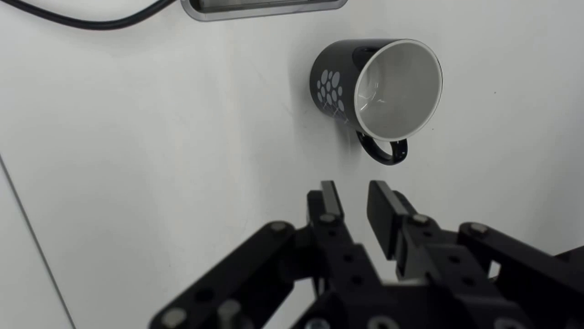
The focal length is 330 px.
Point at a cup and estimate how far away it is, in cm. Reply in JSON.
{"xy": [376, 76], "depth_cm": 35.7}
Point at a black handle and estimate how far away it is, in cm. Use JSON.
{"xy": [386, 159], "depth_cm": 33.1}
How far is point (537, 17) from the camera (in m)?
0.410
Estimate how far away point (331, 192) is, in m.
0.156
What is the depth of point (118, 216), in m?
0.332
